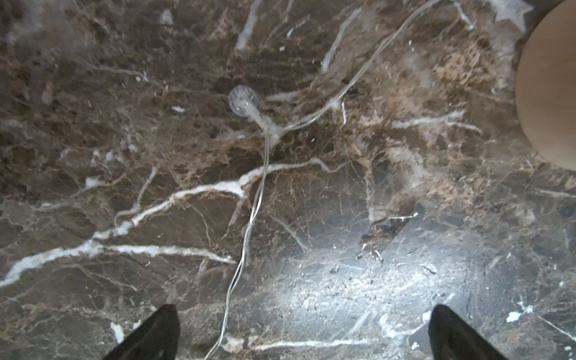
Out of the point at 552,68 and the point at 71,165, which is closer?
the point at 552,68

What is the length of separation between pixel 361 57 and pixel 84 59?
0.167m

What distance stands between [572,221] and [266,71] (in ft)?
0.757

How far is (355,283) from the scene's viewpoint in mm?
179

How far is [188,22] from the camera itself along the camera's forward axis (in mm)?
157

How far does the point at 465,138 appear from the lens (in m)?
0.163

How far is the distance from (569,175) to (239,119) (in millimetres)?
225

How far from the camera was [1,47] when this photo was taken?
161 millimetres

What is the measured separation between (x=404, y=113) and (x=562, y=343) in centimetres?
20.1

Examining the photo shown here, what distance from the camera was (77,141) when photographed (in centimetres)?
16.8

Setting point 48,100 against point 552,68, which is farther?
point 48,100

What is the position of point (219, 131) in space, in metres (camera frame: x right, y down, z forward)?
(-0.043, -0.029, 0.166)

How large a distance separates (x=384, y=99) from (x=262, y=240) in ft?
0.383

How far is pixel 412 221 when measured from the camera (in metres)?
0.172

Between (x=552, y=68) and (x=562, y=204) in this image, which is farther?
(x=562, y=204)

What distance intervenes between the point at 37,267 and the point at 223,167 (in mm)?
135

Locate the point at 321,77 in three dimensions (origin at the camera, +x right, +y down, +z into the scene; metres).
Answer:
(0.021, -0.060, 0.160)

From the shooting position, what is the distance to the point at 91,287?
0.182 metres

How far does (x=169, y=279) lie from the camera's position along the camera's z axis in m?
0.180

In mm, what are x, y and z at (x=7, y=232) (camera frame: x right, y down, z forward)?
(-176, 30, 177)

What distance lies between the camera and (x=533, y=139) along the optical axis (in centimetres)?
15.8
